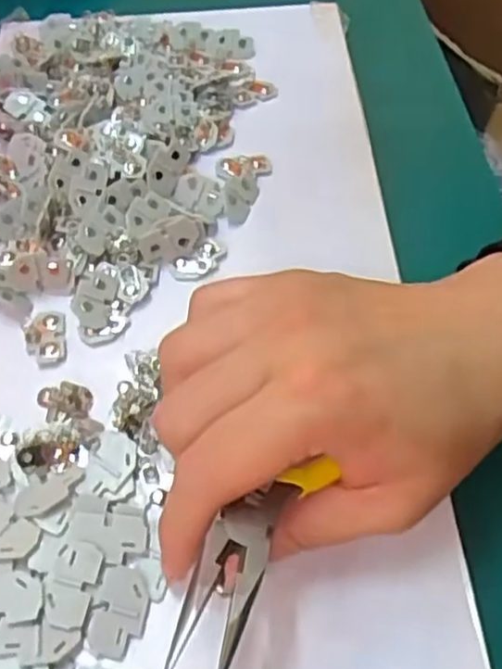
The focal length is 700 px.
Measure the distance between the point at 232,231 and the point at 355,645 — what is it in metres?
0.18

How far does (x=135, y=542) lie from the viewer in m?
0.24

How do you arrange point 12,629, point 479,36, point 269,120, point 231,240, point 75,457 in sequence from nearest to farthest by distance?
1. point 12,629
2. point 75,457
3. point 231,240
4. point 269,120
5. point 479,36

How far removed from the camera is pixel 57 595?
0.23 m

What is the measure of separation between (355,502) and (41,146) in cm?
22.7

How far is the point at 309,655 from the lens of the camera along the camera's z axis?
0.23 metres

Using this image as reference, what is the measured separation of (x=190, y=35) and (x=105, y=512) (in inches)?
10.76

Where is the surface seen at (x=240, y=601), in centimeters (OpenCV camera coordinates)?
(-0.3, 7.1, 19.2)

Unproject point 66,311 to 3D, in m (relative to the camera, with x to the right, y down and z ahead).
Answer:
(-0.080, -0.010, 0.298)

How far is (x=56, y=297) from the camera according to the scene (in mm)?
302

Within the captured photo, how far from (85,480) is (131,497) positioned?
17mm

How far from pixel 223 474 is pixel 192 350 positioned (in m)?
0.04

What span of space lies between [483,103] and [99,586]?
2.281 feet

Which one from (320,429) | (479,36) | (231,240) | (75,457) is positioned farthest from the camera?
(479,36)

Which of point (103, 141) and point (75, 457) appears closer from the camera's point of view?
point (75, 457)

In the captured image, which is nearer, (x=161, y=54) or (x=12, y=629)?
(x=12, y=629)

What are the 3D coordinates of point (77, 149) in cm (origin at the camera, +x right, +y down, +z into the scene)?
(-8.4, -8.9, 33.0)

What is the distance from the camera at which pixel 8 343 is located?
0.950 ft

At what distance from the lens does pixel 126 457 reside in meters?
0.26

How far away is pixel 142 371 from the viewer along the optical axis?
0.917 ft

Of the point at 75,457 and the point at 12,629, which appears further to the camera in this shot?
the point at 75,457

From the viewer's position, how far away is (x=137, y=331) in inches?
11.55

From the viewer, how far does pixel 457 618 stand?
234 millimetres
